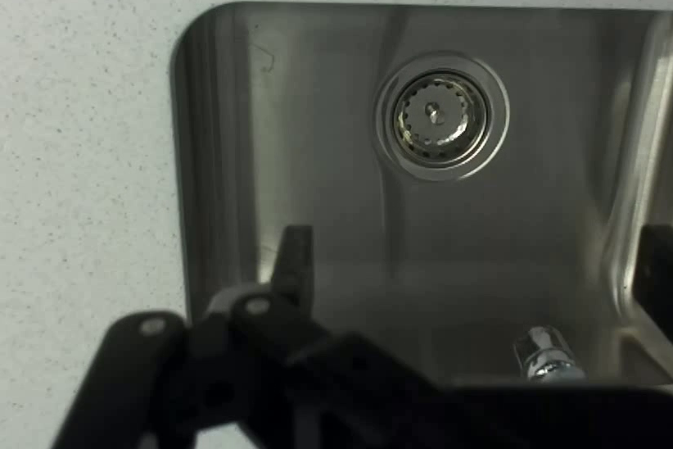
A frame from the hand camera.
How wide do my fingers need to spread to hold the drain @ (441, 119) in m?
0.115

Tell me the distance from the camera to the drain @ (441, 119). Report lengths in m.
0.537

